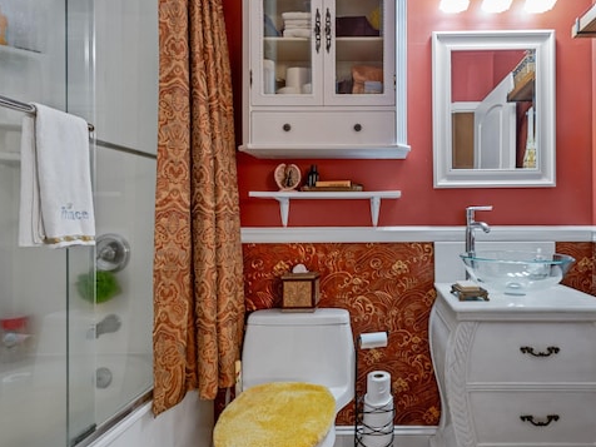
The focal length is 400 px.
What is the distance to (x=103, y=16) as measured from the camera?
5.37 ft

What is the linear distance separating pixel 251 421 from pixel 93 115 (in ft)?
4.09

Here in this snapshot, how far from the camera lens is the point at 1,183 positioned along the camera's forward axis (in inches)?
56.1

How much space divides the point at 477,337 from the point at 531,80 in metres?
1.25

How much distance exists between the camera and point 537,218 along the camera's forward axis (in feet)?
5.90

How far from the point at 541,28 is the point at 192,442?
2.41m

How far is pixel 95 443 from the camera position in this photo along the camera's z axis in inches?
48.5

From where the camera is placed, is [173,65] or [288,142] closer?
[173,65]

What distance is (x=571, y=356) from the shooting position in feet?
4.03

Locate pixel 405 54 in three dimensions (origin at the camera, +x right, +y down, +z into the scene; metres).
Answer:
(0.46, -0.73, 1.66)

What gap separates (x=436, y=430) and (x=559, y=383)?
0.76 meters

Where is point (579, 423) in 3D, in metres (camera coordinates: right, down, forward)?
(0.90, 0.64, 1.23)

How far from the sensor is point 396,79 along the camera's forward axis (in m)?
1.61

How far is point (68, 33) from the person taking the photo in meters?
1.56

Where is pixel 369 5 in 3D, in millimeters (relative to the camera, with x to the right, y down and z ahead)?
(306, -917, 1637)

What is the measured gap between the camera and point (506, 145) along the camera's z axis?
1.78 meters

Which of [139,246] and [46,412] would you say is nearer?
[46,412]

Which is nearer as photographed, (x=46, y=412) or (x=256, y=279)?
(x=46, y=412)

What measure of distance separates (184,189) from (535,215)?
61.3 inches

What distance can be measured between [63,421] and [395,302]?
4.31 ft

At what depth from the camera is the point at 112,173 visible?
1.65 m
